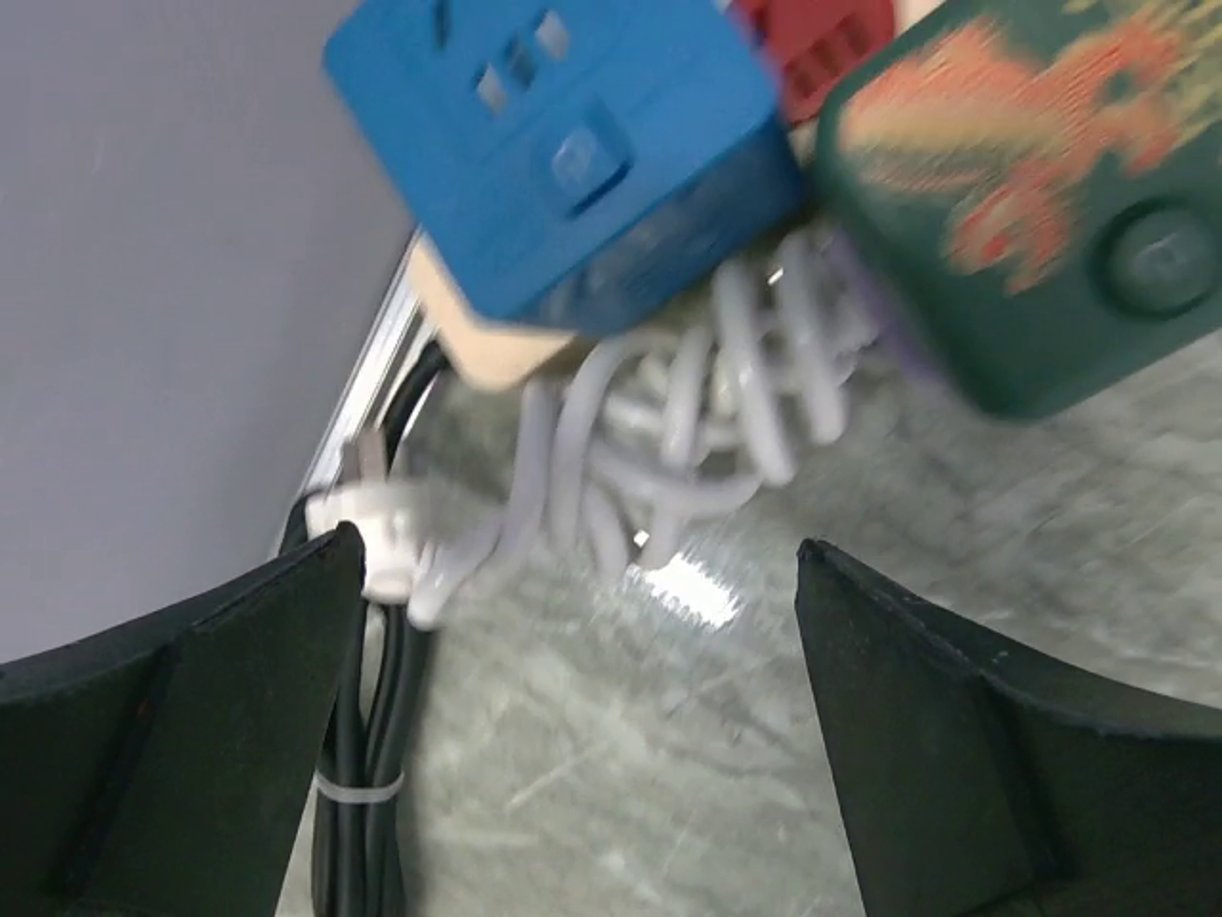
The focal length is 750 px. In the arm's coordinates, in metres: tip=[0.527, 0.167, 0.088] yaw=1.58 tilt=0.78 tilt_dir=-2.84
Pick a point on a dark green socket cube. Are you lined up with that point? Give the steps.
Dark green socket cube: pixel (1016, 163)
Where the gripper would land if lowered vertically: (610, 527)
Gap right in the picture ~ 0.069 m
Gap up in the picture ~ 0.064 m
Picture right, in the arm's axes = (cos(yaw), sin(yaw)) = (cos(1.58), sin(1.58)) = (-0.009, 1.000)
Picture up, in the arm's axes = (-sin(yaw), cos(yaw)) = (-1.000, -0.009)
Move = gap right * picture right + gap up * picture up = 0.069 * (-0.009, 1.000) + 0.064 * (-1.000, -0.009) = (-0.065, 0.068) m
Goal = tip + move = (0.527, 0.167) + (-0.065, 0.068) = (0.462, 0.235) m
Length of the move = sqrt((-0.065)**2 + 0.068**2) = 0.094 m
Lined up (within 0.02 m)? 0.094 >= 0.02, so no
